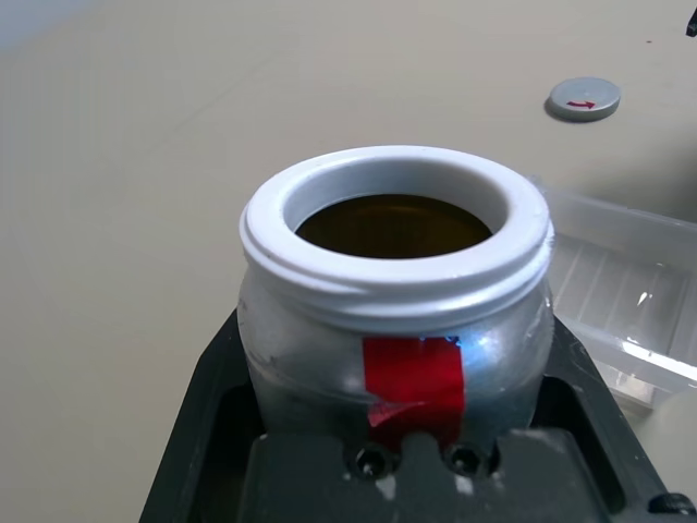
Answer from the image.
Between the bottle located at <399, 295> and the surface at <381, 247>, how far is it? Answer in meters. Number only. 0.040
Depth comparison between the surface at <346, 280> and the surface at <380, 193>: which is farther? surface at <380, 193>
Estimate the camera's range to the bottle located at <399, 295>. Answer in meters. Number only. 0.064
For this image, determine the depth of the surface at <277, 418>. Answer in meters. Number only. 0.078
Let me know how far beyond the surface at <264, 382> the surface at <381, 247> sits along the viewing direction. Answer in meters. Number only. 0.027
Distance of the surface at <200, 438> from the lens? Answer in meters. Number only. 0.071
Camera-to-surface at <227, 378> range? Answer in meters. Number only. 0.082
